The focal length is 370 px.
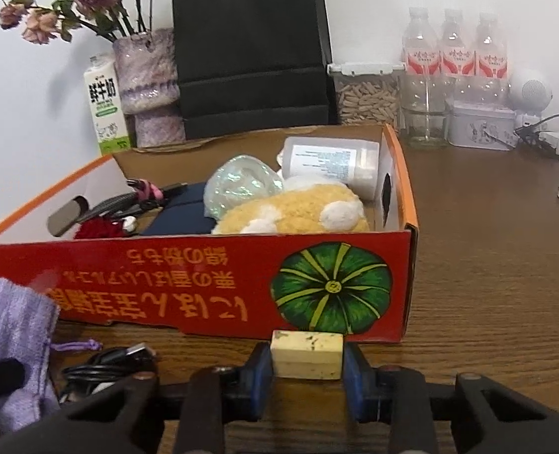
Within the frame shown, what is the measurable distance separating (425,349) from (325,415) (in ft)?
0.22

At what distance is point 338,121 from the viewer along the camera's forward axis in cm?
58.1

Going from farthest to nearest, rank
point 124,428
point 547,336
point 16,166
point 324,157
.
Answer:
point 16,166, point 324,157, point 547,336, point 124,428

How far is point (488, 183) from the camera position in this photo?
37.4 cm

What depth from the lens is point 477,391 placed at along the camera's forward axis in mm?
73

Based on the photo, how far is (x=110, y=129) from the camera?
2.254ft

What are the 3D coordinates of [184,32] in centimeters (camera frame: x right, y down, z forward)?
(-16.7, -33.7, 55.9)

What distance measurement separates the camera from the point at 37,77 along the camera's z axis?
0.78 m

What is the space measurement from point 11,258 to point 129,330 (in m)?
0.11

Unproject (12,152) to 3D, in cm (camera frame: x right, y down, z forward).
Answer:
(-82.9, -25.1, 91.5)

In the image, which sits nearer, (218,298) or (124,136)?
(218,298)

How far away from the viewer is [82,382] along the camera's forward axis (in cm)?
16.5

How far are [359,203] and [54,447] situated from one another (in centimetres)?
20.7

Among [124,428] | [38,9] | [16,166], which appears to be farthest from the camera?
[16,166]

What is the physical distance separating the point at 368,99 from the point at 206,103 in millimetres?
269

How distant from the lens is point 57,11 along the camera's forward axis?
0.51m

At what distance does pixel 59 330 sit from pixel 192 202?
16.4 centimetres

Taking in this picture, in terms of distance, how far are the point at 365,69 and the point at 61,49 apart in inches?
28.98

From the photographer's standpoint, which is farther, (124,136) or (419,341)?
(124,136)

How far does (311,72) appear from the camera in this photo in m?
0.54

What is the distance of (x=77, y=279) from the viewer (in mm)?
214

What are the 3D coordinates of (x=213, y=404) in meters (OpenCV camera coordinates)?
(-0.015, 0.039, 0.075)
